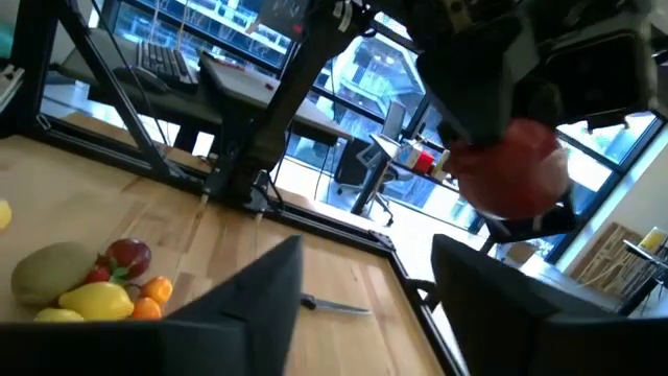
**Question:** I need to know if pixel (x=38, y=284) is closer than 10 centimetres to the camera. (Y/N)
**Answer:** N

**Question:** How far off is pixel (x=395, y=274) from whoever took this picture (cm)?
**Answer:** 72 centimetres

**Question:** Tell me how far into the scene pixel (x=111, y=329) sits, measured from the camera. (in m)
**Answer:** 0.03 metres

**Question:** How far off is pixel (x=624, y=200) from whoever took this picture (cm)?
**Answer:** 398 centimetres

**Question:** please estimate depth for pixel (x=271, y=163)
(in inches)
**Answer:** 25 inches

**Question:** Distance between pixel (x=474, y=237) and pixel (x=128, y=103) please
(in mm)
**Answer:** 4150 millimetres

